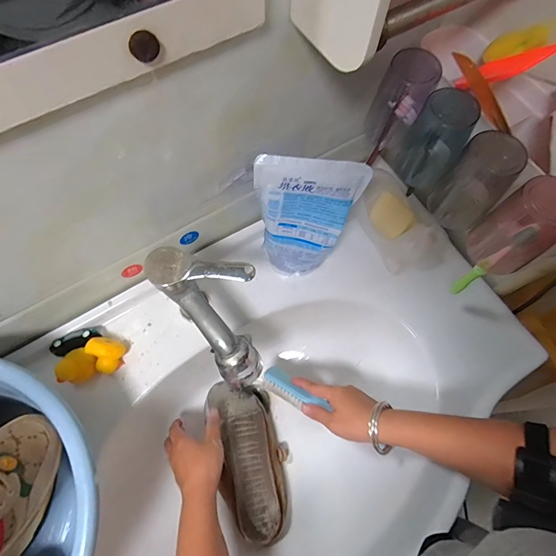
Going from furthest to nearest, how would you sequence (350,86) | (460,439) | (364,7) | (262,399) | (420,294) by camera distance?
(262,399) > (420,294) > (350,86) > (460,439) > (364,7)

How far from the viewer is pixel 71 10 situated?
23.92 inches

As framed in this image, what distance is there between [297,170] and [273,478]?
0.433 metres

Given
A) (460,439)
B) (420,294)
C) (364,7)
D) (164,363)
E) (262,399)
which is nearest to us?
(364,7)

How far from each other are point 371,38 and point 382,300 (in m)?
0.386

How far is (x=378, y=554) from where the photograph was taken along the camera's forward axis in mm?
453

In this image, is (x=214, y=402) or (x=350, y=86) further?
(x=214, y=402)

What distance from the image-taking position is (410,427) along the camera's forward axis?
428mm

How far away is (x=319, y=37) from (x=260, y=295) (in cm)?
35.4

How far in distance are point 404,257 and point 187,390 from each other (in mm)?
404

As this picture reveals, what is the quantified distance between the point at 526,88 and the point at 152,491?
67.4cm

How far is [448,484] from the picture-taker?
459 mm

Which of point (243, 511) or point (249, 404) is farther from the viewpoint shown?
point (249, 404)

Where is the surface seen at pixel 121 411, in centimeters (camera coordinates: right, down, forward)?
(-21.3, 18.1, 48.9)

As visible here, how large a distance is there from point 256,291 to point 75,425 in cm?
28.9

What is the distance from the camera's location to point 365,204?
0.559 m

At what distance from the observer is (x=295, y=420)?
1.989 ft

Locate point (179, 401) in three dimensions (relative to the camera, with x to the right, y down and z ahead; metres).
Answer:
(-0.155, 0.195, 0.567)

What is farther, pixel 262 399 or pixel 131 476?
pixel 262 399

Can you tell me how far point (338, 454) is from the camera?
1.782 ft

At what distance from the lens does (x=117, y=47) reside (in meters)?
0.251

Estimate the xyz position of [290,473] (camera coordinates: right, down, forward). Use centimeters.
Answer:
(1.9, 30.5, 55.9)

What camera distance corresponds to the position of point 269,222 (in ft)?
1.527
